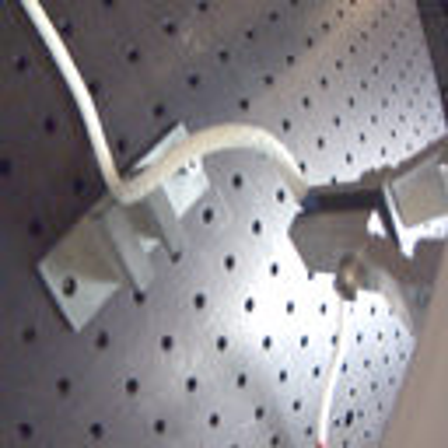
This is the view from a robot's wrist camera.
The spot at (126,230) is 0.03 m above the table.
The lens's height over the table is 0.16 m.
